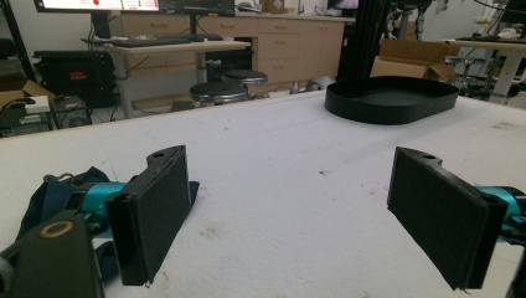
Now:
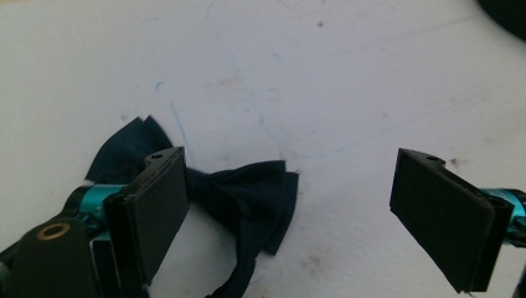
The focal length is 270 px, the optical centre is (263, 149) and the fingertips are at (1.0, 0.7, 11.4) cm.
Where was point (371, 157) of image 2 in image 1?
[259, 177]
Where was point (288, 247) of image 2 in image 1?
[189, 225]
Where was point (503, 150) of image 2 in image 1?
[356, 165]
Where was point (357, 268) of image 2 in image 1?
[247, 231]
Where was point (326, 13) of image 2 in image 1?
[230, 124]
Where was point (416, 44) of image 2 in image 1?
[291, 129]
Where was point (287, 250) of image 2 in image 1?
[188, 226]
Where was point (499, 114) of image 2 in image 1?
[351, 150]
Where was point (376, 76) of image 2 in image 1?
[263, 144]
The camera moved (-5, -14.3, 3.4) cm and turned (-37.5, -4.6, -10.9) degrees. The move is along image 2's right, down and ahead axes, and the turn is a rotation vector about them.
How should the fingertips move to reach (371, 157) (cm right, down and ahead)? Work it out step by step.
Same point in image 1: (259, 177)
Lens distortion: small
Corrected for the turn = (259, 177) rotated by (37.5, 4.6, 10.9) degrees = (296, -15)
Disparity in y = -15 − 157 = -172 px
Pixels from centre = -15 − 149 = -164 px
Depth = (focal length × move down − pixels from centre × move ahead) / disparity = (270 × (-14.3) − (-164) × 3.4) / (-172) = (-3861 − (-557.6)) / (-172) = -3303.4 / (-172) = 19.2 cm
Right of the camera = (x − centre x) × depth / focal length = (371 − 263) × 19.2 / 270 = 7.7 cm
Down from the camera = (y − centre y) × depth / focal length = (157 − 149) × 19.2 / 270 = 0.6 cm
From the fingertips = (right, down, depth) − fingertips = (7.7, 0.6, 19.2) − (1.0, 0.7, 11.4) = (6.7, -0.1, 7.8) cm
If I closed now, would that point be between the fingertips? no
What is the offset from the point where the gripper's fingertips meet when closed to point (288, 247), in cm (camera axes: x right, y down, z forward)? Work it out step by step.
Same point in image 1: (189, 225)
Lens distortion: small
Corrected for the turn = (189, 225) rotated by (37.5, 4.6, 10.9) degrees = (214, 28)
Disparity in y = 28 − 247 = -219 px
Pixels from centre = 28 − 149 = -121 px
Depth = (focal length × move down − pixels from centre × move ahead) / disparity = (270 × (-14.3) − (-121) × 3.4) / (-219) = (-3861 − (-411.4)) / (-219) = -3449.6 / (-219) = 15.8 cm
Right of the camera = (x − centre x) × depth / focal length = (288 − 263) × 15.8 / 270 = 1.5 cm
Down from the camera = (y − centre y) × depth / focal length = (247 − 149) × 15.8 / 270 = 5.7 cm
From the fingertips = (right, down, depth) − fingertips = (1.5, 5.7, 15.8) − (1.0, 0.7, 11.4) = (0.5, 5.0, 4.4) cm
If I closed now, would that point be between the fingertips? no
